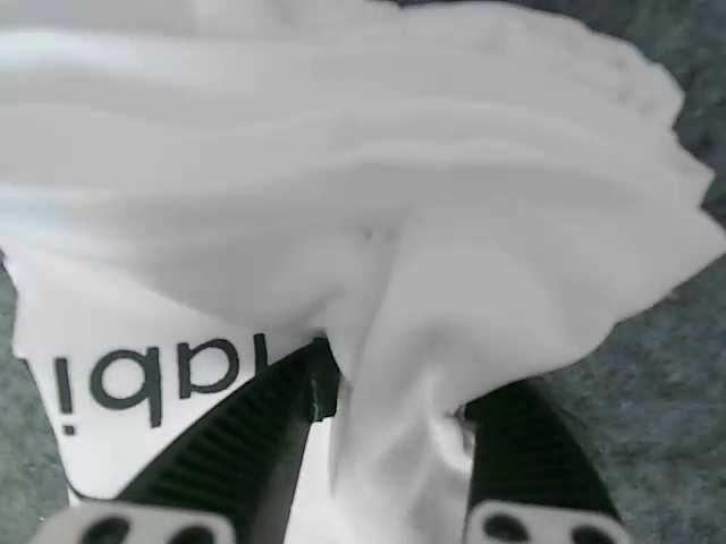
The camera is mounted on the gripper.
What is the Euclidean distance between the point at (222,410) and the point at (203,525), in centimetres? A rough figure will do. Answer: 3 centimetres or so.
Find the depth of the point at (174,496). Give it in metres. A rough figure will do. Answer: 0.09 metres.
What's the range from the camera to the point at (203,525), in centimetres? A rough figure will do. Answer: About 8 centimetres from the camera.
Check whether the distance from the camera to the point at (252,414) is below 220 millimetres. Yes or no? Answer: yes
